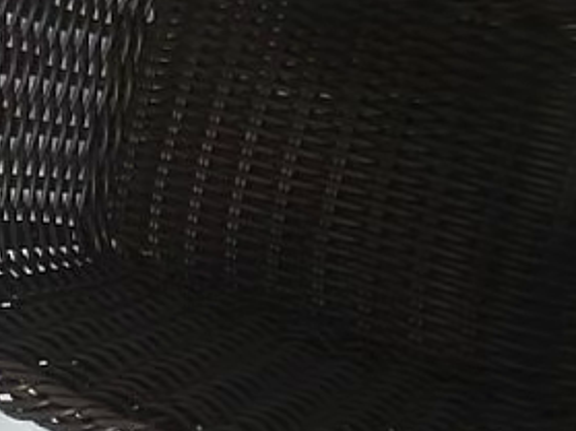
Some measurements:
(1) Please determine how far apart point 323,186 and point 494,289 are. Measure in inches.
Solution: My estimate is 3.1 inches.
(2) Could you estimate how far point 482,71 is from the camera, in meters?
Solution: 0.363 meters from the camera.
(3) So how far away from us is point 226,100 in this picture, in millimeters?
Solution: Estimated at 414 millimeters.
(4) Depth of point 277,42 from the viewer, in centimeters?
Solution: Close to 40.8 centimeters.
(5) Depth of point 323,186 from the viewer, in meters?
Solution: Roughly 0.386 meters from the viewpoint.
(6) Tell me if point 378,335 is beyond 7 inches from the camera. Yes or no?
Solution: Yes
